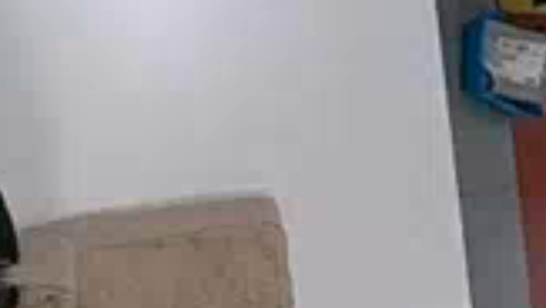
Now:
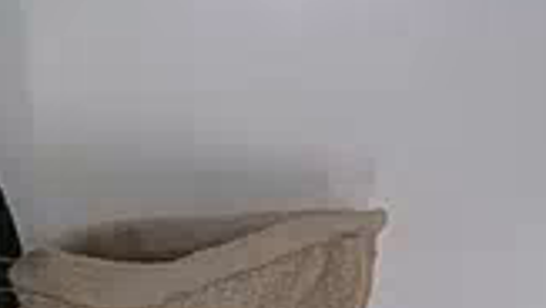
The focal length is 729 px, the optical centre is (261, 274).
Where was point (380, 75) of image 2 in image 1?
[171, 9]
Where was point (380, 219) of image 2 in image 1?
moved
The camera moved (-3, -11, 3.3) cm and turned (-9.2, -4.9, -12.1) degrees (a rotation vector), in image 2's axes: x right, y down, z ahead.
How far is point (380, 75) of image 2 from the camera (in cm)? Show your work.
Match in image 1: (171, 9)
Lens distortion: small
With the camera's turn undone = (171, 9) rotated by (9.2, 4.9, 12.1) degrees = (304, -139)
Parallax in y = -139 - 75 = -214 px
Pixels from centre = -139 - 274 = -413 px
Depth = (focal length * move down - pixels from centre * move ahead) / parallax = (729 * (-11) - (-413) * 3.3) / (-214) = (-8019 - (-1362.9)) / (-214) = -6656.1 / (-214) = 31.1 cm
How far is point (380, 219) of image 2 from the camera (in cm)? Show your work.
Match in image 1: it moved, so can't triangulate
Depth ~ 32.4 cm
